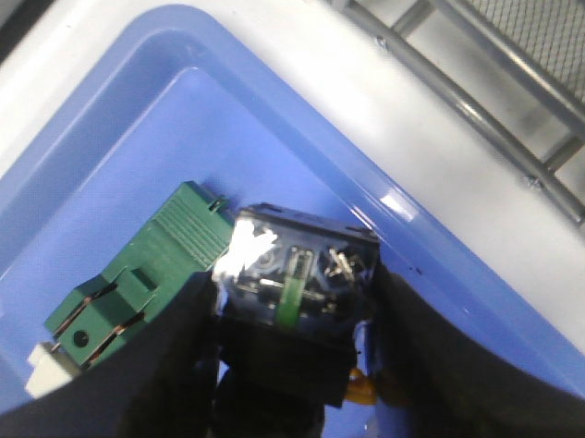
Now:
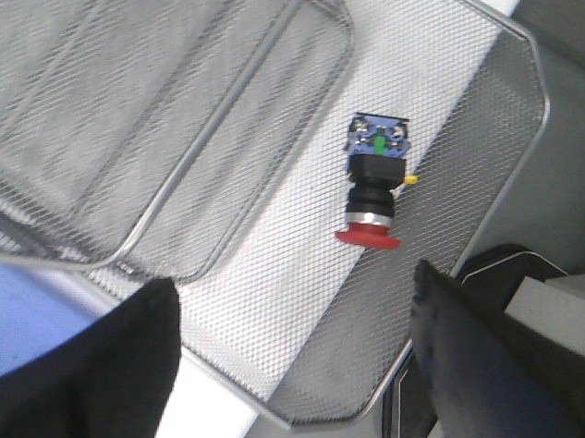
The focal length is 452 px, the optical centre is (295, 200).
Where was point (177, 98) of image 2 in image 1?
out of view
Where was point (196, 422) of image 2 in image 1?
out of view
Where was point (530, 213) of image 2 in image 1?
out of view
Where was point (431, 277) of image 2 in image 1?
on the gripper
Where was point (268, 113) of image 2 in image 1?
out of view
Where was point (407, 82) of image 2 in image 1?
out of view
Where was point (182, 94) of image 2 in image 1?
out of view
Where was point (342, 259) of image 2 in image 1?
out of view
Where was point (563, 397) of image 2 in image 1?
on the gripper
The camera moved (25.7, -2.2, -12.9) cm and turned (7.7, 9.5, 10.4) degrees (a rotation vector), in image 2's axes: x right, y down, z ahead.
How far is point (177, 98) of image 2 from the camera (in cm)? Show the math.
In image 1: out of view, so can't triangulate
Estimated depth ≈ 37.2 cm
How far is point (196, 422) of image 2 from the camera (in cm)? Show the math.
In image 1: out of view, so can't triangulate
Estimated depth ≈ 35.7 cm
